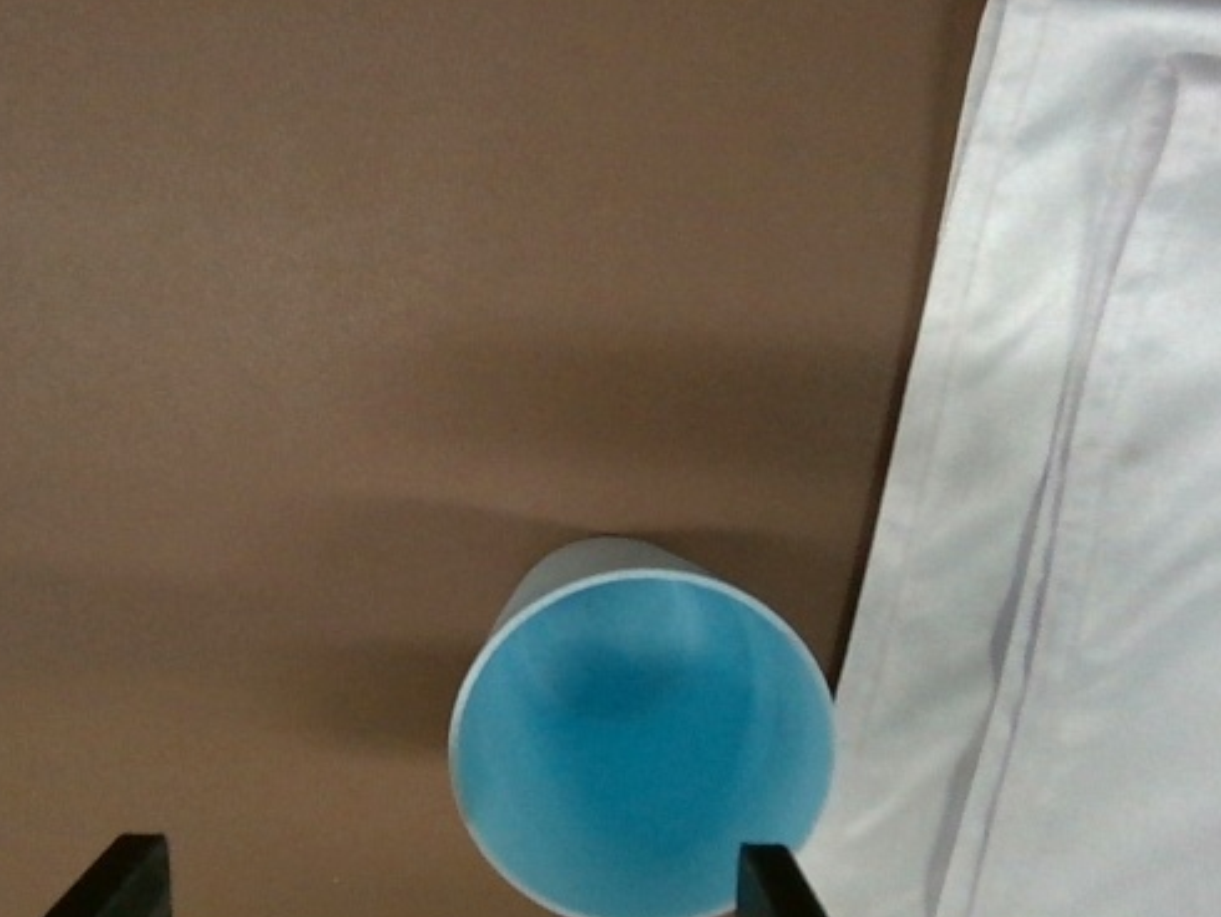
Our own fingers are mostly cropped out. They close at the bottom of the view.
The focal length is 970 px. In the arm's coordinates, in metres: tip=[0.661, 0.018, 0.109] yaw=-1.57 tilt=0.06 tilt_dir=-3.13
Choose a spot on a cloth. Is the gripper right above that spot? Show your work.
Cloth: at (1065, 821)
Going straight down, the gripper lands at: (466, 795)
Gap right in the picture ≈ 0.169 m
Gap up in the picture ≈ -0.045 m
Picture right, in the arm's axes = (cos(yaw), sin(yaw)) = (cos(-1.57), sin(-1.57)) = (0.001, -1.000)
Picture up, in the arm's axes = (-sin(yaw), cos(yaw)) = (1.000, 0.001)
Move = gap right · picture right + gap up · picture up = 0.169 · (0.001, -1.000) + (-0.045) · (1.000, 0.001) = (-0.045, -0.169) m
Goal = tip + move = (0.661, 0.018) + (-0.045, -0.169) = (0.616, -0.151) m
Length of the move = √((-0.045)² + (-0.169)²) = 0.175 m
Lined up (within 0.02 m)? 0.175 ≥ 0.02, so no
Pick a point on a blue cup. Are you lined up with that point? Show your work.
Blue cup: at (644, 733)
Going straight down, the gripper lands at: (466, 795)
Gap right in the picture ≈ 0.045 m
Gap up in the picture ≈ -0.012 m (measured parallel to the ground, though from here the point appears above the landing spot)
Picture right, in the arm's axes = (cos(yaw), sin(yaw)) = (cos(-1.57), sin(-1.57)) = (0.001, -1.000)
Picture up, in the arm's axes = (-sin(yaw), cos(yaw)) = (1.000, 0.001)
Move = gap right · picture right + gap up · picture up = 0.045 · (0.001, -1.000) + (-0.012) · (1.000, 0.001) = (-0.012, -0.045) m
Goal = tip + move = (0.661, 0.018) + (-0.012, -0.045) = (0.649, -0.027) m
Length of the move = √((-0.012)² + (-0.045)²) = 0.047 m
Lined up (within 0.02 m)? 0.047 ≥ 0.02, so no
